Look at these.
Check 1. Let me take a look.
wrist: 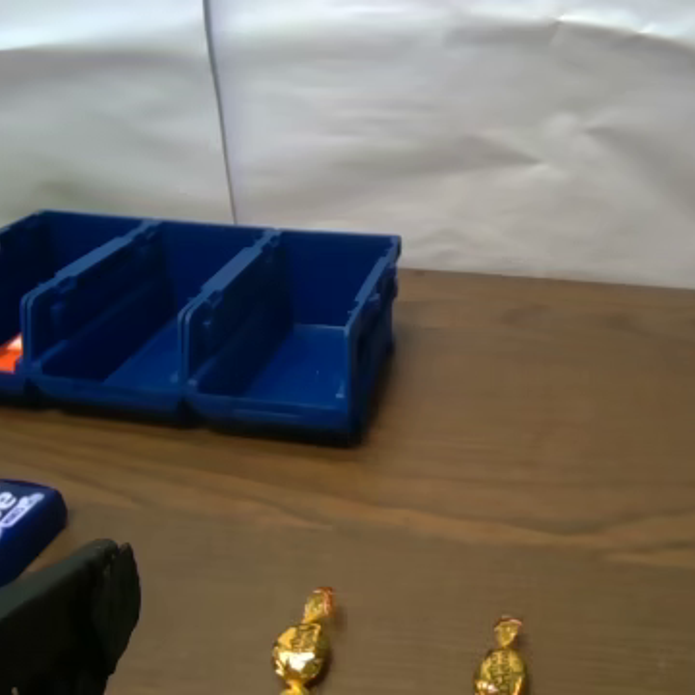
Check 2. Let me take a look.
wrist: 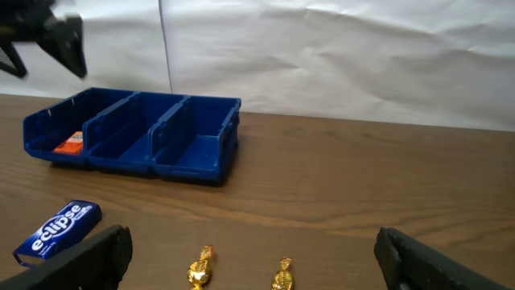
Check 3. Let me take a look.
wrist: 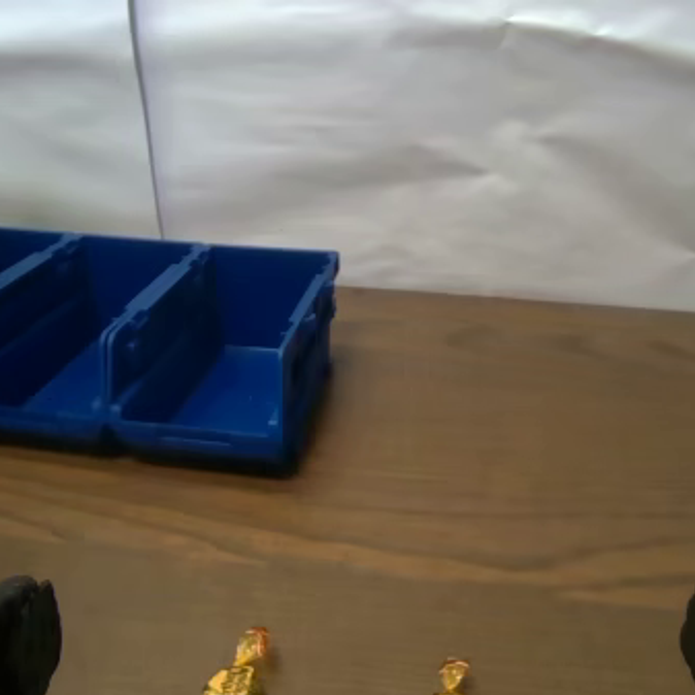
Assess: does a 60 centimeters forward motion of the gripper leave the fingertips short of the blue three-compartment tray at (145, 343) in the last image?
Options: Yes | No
No
